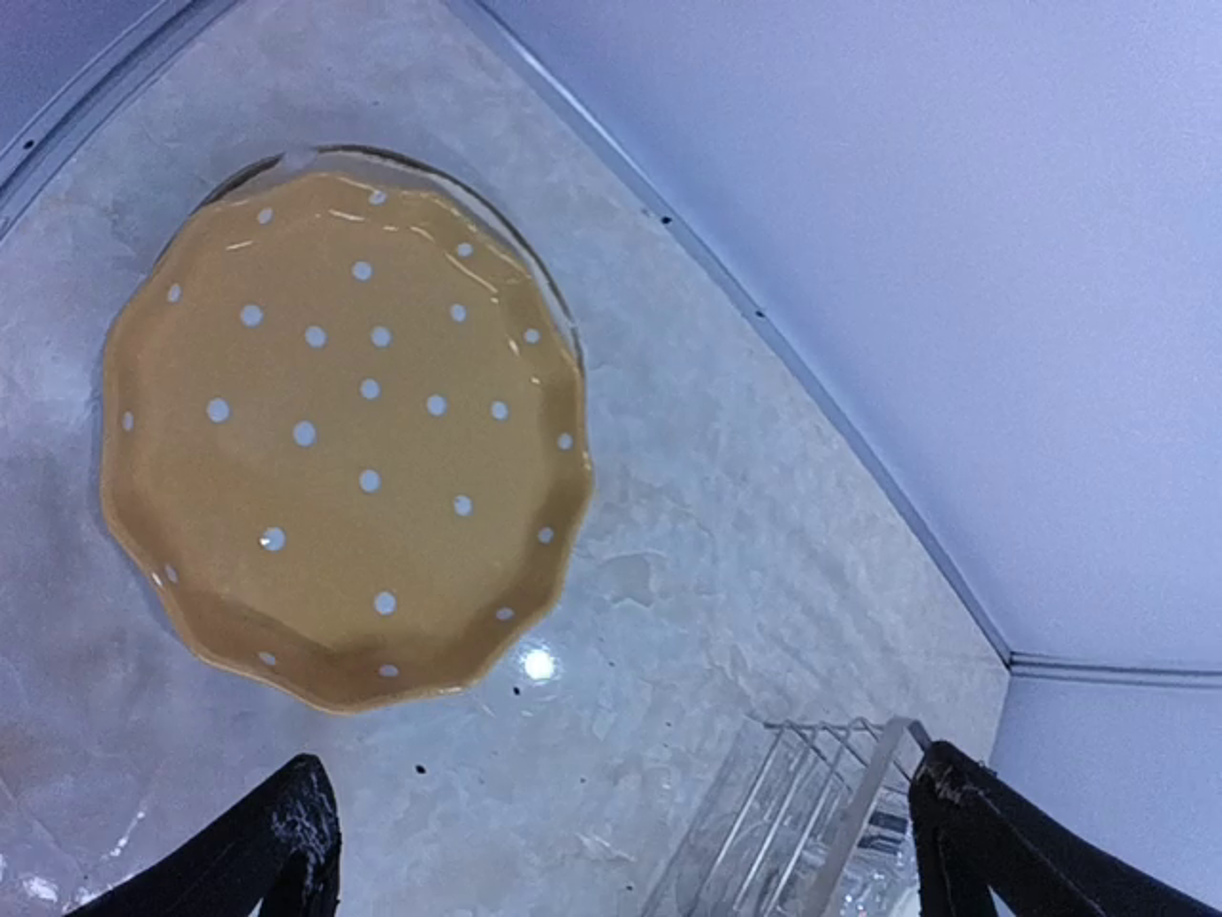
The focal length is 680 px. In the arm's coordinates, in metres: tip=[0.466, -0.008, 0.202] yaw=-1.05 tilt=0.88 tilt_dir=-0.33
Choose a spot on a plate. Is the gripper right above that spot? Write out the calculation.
Plate: pixel (350, 476)
Spot straight below the gripper: (314, 643)
Gap right in the picture ~ 0.017 m
Gap up in the picture ~ 0.057 m
Picture right, in the arm's axes = (cos(yaw), sin(yaw)) = (cos(-1.05), sin(-1.05)) = (0.498, -0.867)
Picture up, in the arm's axes = (-sin(yaw), cos(yaw)) = (0.867, 0.498)
Move = gap right * picture right + gap up * picture up = 0.017 * (0.498, -0.867) + 0.057 * (0.867, 0.498) = (0.058, 0.014) m
Target = tip + move = (0.466, -0.008) + (0.058, 0.014) = (0.524, 0.006) m
Distance to move = sqrt(0.058**2 + 0.014**2) = 0.060 m
Lined up (within 0.02 m)? 0.060 >= 0.02, so no
